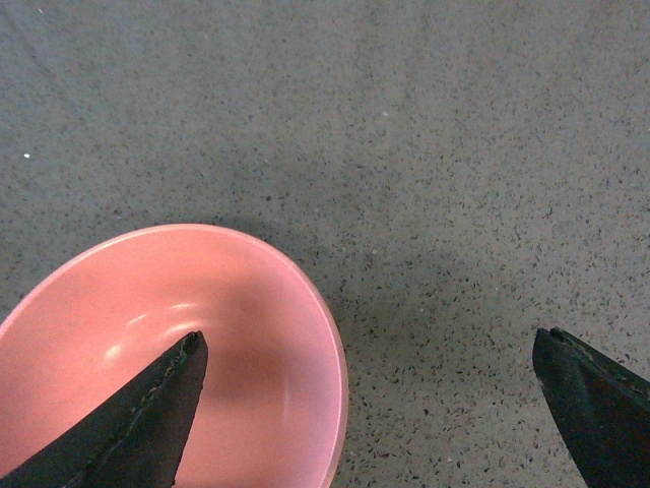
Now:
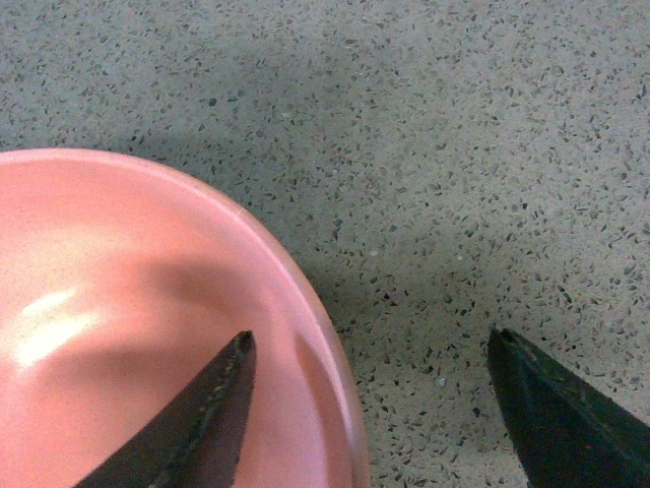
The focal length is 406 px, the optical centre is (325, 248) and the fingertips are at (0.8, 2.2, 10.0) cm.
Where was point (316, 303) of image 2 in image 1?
[329, 316]
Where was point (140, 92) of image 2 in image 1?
[223, 188]
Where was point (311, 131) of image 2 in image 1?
[330, 222]
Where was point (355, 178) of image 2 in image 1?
[357, 253]
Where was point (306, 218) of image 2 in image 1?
[322, 276]
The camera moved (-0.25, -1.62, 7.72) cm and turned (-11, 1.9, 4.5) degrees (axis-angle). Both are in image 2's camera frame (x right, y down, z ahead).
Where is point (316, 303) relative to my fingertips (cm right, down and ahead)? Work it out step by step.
In image 1: (329, 316)
Lens distortion: small
With the camera's turn undone = (329, 316) rotated by (11, -1.9, -4.5) degrees = (318, 238)
Disparity in y = 238 - 303 = -65 px
Pixels from centre = 238 - 248 = -10 px
Depth = (focal length * move down - pixels from centre * move ahead) / disparity = (406 * (-1.62) - (-10) * 7.72) / (-65) = (-657.72 - (-77.2)) / (-65) = -580.52 / (-65) = 8.9 cm
Right of the camera = (x - centre x) * depth / focal length = (316 - 325) * 8.9 / 406 = -0.2 cm
Down from the camera = (y - centre y) * depth / focal length = (303 - 248) * 8.9 / 406 = 1.2 cm
Offset = (right, down, depth) - fingertips = (-0.2, 1.2, 8.9) - (0.8, 2.2, 10.0) = (-1.0, -1.0, -1.1) cm
Between the fingers? maybe
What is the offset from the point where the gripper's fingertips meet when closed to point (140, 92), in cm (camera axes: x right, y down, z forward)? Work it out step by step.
In image 1: (223, 188)
Lens distortion: small
With the camera's turn undone = (223, 188) rotated by (11, -1.9, -4.5) degrees = (196, 113)
Disparity in x = 196 - 140 = 56 px
Pixels from centre = 196 - 325 = -129 px
Depth = (focal length * move right - pixels from centre * move ahead) / disparity = (406 * (-0.25) - (-129) * 7.72) / 56 = (-101.5 - (-995.88)) / 56 = 894.38 / 56 = 16.0 cm
Right of the camera = (x - centre x) * depth / focal length = (140 - 325) * 16.0 / 406 = -7.3 cm
Down from the camera = (y - centre y) * depth / focal length = (92 - 248) * 16.0 / 406 = -6.1 cm
Offset = (right, down, depth) - fingertips = (-7.3, -6.1, 16.0) - (0.8, 2.2, 10.0) = (-8.1, -8.3, 6.0) cm
Between the fingers? no
